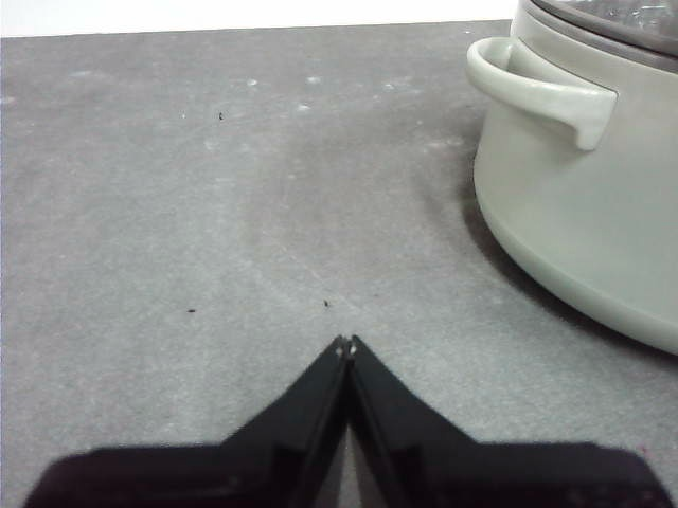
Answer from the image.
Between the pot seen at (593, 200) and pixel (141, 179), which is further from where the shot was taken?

My answer is pixel (141, 179).

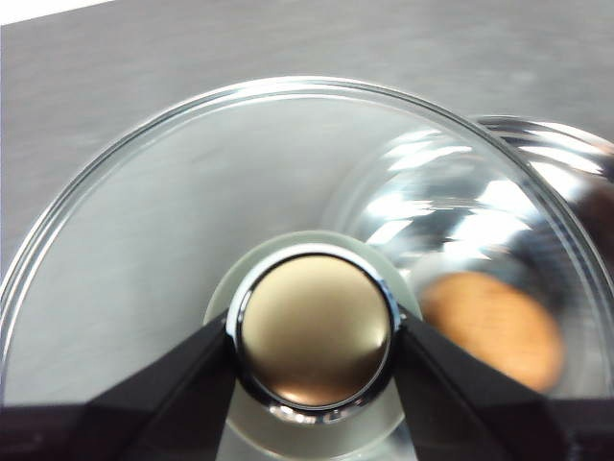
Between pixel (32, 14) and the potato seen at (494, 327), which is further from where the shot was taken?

My answer is pixel (32, 14).

